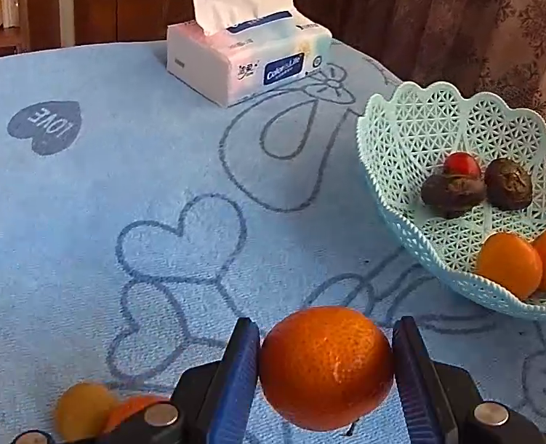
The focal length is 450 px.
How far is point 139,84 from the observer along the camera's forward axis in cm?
36.5

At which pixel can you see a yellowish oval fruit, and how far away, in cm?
(85, 410), 14.9 cm

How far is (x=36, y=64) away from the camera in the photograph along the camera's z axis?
1.226 feet

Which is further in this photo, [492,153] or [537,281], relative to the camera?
[492,153]

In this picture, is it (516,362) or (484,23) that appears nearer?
(516,362)

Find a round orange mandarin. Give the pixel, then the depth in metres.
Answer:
(327,366), 0.107 metres

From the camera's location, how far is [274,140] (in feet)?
1.05

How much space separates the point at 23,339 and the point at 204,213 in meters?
0.12

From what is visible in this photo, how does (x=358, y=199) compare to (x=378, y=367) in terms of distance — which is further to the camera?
(x=358, y=199)

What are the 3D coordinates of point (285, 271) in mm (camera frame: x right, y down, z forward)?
(6, 26, 237)

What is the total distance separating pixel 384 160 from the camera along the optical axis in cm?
28.4

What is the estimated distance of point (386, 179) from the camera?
0.28 m

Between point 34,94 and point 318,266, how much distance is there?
0.28 meters

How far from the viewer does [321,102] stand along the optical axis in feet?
1.22

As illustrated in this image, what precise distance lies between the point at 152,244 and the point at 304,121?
0.17m

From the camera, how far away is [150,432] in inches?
2.94

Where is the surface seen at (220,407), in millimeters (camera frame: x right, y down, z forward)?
(-11, 37, 84)

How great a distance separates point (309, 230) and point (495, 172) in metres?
0.15

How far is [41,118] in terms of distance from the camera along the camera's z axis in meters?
0.32
